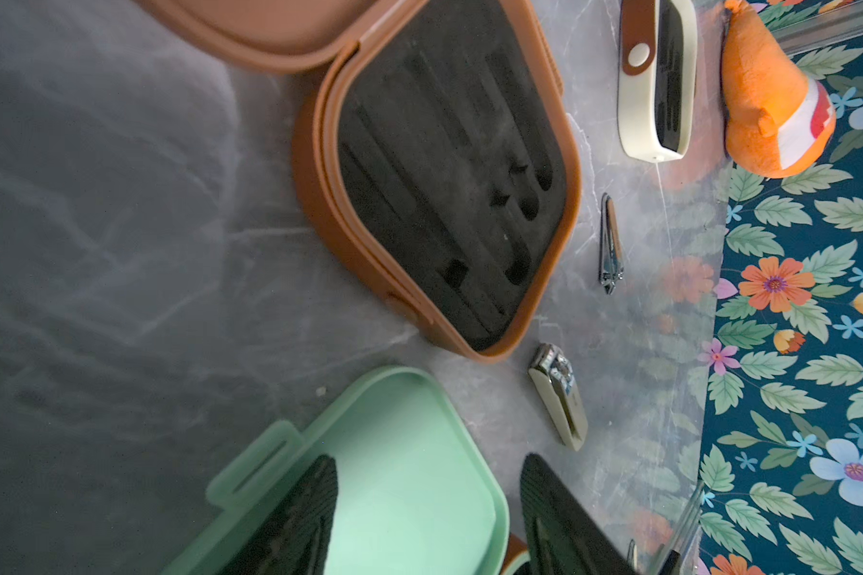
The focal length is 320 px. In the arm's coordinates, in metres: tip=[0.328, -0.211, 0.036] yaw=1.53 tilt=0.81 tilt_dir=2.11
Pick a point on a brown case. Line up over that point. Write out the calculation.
Brown case: at (271, 34)
Where the gripper would land: (394, 441)
Offset right in the picture ~ -0.040 m
Offset up in the picture ~ 0.100 m
Picture right, in the arm's axes = (cos(yaw), sin(yaw)) = (cos(1.53), sin(1.53)) = (0.041, 0.999)
Picture up, in the arm's axes = (-sin(yaw), cos(yaw)) = (-0.999, 0.041)
Move = offset right * picture right + offset up * picture up = -0.040 * (0.041, 0.999) + 0.100 * (-0.999, 0.041) = (-0.102, -0.036) m
Goal = tip + move = (0.328, -0.211) + (-0.102, -0.036) = (0.226, -0.247) m
Distance to move = sqrt((-0.102)**2 + (-0.036)**2) = 0.108 m
Already lined up (within 0.02 m)? 0.108 >= 0.02, so no
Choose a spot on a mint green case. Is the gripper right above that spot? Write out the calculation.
Mint green case: at (422, 517)
Where the gripper would land: (394, 441)
Offset right in the picture ~ 0.012 m
Offset up in the picture ~ -0.033 m
Picture right, in the arm's axes = (cos(yaw), sin(yaw)) = (cos(1.53), sin(1.53)) = (0.041, 0.999)
Picture up, in the arm's axes = (-sin(yaw), cos(yaw)) = (-0.999, 0.041)
Move = offset right * picture right + offset up * picture up = 0.012 * (0.041, 0.999) + (-0.033) * (-0.999, 0.041) = (0.033, 0.011) m
Goal = tip + move = (0.328, -0.211) + (0.033, 0.011) = (0.361, -0.200) m
Distance to move = sqrt(0.033**2 + 0.011**2) = 0.035 m
Lined up (within 0.02 m)? 0.035 >= 0.02, so no
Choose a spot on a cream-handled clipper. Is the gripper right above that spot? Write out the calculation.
Cream-handled clipper: at (551, 373)
Where the gripper would land: (394, 441)
Offset right in the picture ~ 0.093 m
Offset up in the picture ~ 0.005 m
Picture right, in the arm's axes = (cos(yaw), sin(yaw)) = (cos(1.53), sin(1.53)) = (0.041, 0.999)
Picture up, in the arm's axes = (-sin(yaw), cos(yaw)) = (-0.999, 0.041)
Move = offset right * picture right + offset up * picture up = 0.093 * (0.041, 0.999) + 0.005 * (-0.999, 0.041) = (-0.001, 0.093) m
Goal = tip + move = (0.328, -0.211) + (-0.001, 0.093) = (0.327, -0.118) m
Distance to move = sqrt((-0.001)**2 + 0.093**2) = 0.093 m
Lined up (within 0.02 m)? 0.093 >= 0.02, so no
